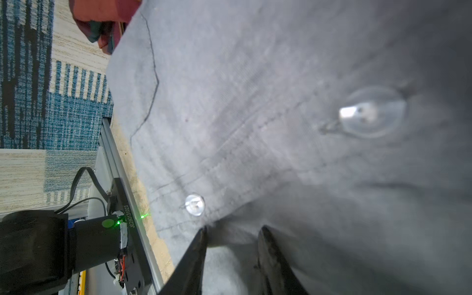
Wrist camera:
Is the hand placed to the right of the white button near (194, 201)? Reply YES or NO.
YES.

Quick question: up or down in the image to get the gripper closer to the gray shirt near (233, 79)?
Up.

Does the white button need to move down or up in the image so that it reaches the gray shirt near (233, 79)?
Up.

